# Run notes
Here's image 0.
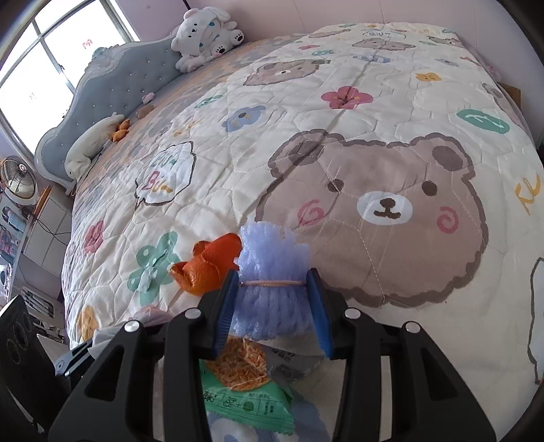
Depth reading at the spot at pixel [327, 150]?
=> 21.3 cm.
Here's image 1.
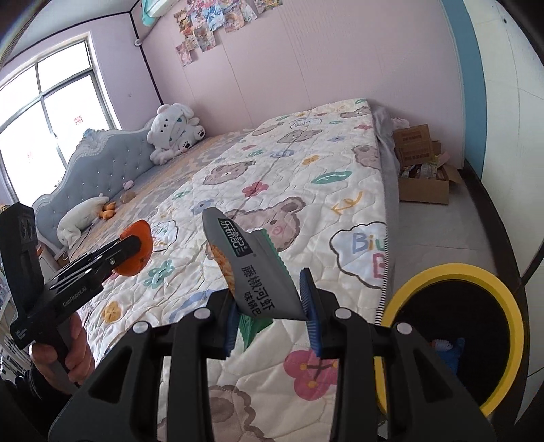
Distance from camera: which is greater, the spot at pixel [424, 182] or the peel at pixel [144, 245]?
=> The spot at pixel [424, 182].
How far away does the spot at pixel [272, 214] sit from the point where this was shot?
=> 47.0 cm.
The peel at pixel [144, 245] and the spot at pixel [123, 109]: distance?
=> 250.0 cm.
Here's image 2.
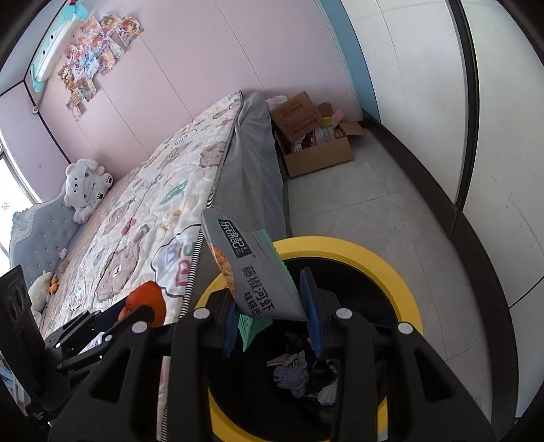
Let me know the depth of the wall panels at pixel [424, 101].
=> 47.7 cm.
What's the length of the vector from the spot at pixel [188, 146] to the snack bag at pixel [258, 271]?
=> 98.9 cm.
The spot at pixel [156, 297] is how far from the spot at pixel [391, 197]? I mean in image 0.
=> 24.2 cm.
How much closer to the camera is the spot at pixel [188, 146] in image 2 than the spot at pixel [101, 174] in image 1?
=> 56.4 cm.
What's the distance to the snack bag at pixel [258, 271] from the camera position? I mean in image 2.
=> 9.9 cm.
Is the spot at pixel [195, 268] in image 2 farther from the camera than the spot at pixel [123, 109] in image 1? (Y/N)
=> N.
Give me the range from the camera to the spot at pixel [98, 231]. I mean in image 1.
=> 100.1 cm.
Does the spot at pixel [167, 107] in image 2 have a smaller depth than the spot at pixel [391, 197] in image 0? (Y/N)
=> N.
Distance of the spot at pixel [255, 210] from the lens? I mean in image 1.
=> 51.2 cm.
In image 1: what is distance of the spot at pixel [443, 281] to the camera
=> 24.7 cm.
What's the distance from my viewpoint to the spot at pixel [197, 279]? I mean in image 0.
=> 15.2 cm.
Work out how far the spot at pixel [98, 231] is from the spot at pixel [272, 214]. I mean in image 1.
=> 125.4 cm.
